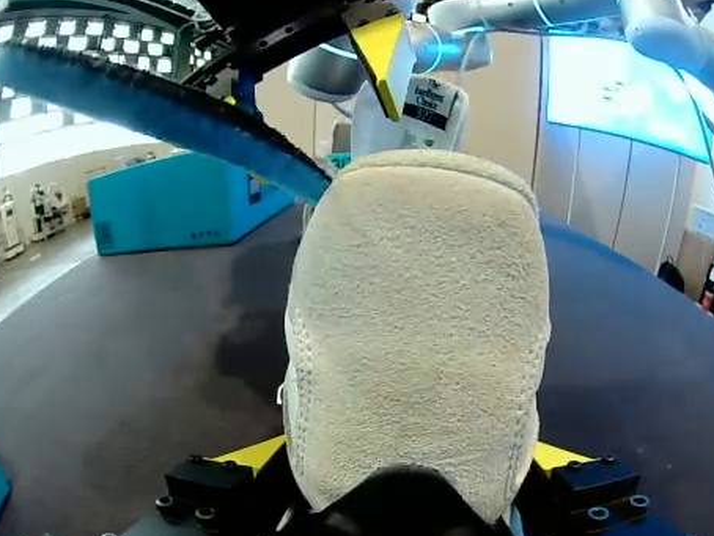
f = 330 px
The spot at pixel (225, 340) further away than the spot at pixel (392, 426)? Answer: Yes
Determine whether the spot at pixel (670, 260) is positioned farther from the camera than the spot at pixel (365, 252). Answer: Yes
Determine whether the spot at pixel (214, 429) is positioned at a distance of less than 300 millimetres from the camera. Answer: Yes
depth of the spot at pixel (271, 247)
Report lengths in millimeters. A rough figure will do. Answer: About 442 millimetres
Measure the straight-line distance from the spot at pixel (214, 429) to the spot at pixel (669, 238). Report lengths in millimeters. A rough figure will do. Answer: About 3125 millimetres
Report the depth value at the spot at pixel (669, 238). Report lengths in millimeters. A rough figure will do. Answer: About 1832 millimetres
